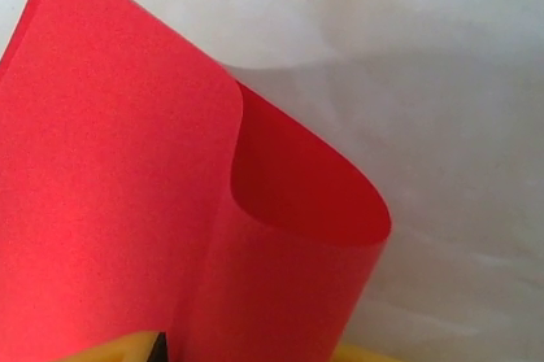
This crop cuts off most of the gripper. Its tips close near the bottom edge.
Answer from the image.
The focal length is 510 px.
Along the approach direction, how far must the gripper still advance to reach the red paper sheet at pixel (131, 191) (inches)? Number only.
0.7
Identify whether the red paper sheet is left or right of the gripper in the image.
left
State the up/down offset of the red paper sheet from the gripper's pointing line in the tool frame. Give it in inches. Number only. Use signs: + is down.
-1.0
